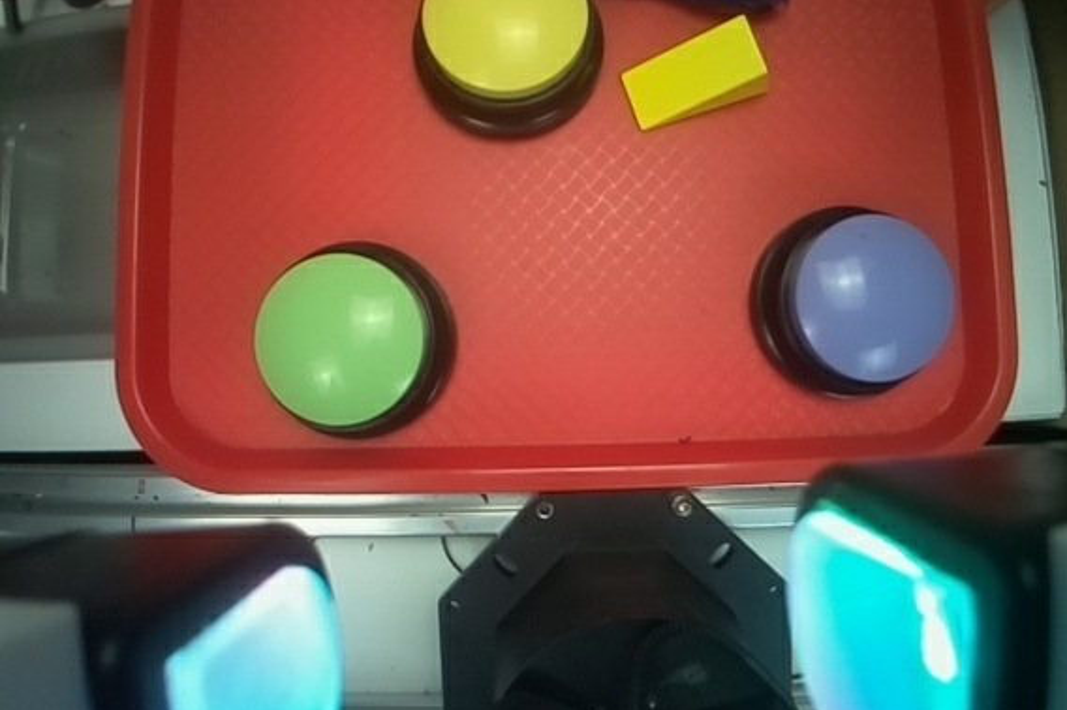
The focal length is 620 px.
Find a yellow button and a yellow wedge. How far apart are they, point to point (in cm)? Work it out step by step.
Yellow button: pixel (506, 17), depth ≈ 25.1 cm
Yellow wedge: pixel (699, 72), depth ≈ 27.9 cm
Gap in the image plane ≈ 8.6 cm
Depth gap = 27.9 - 25.1 = 2.8 cm
Distance = √(gap in the image plane² + depth gap²) = √(8.6² + 2.8²) = 9.0 cm
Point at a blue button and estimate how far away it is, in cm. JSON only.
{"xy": [868, 295], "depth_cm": 25.0}
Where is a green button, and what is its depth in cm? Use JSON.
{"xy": [344, 342], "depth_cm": 24.3}
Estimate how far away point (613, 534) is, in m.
0.264
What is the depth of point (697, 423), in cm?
28.2
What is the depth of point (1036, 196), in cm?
29.4
